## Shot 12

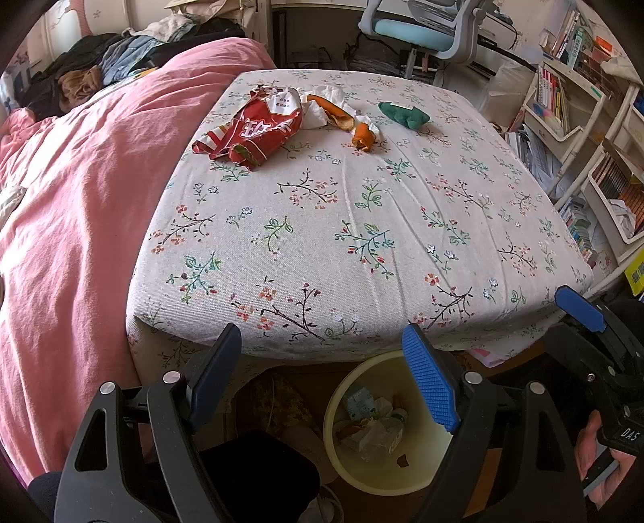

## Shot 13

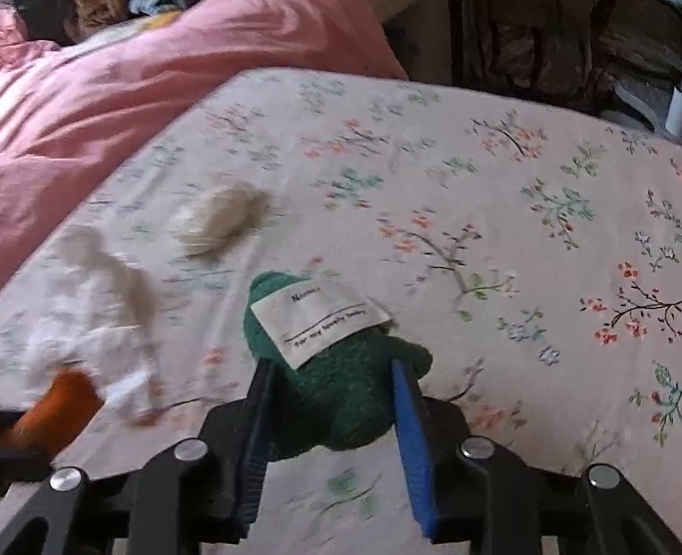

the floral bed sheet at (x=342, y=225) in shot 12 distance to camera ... 189 millimeters
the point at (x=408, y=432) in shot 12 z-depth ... 369 millimeters
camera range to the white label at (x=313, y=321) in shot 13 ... 126 millimeters
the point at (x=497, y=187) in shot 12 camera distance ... 237 millimeters
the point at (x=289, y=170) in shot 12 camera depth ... 221 millimeters
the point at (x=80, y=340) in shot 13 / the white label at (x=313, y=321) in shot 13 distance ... 166 millimeters
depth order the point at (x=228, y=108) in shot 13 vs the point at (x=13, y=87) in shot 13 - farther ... the point at (x=13, y=87) in shot 13
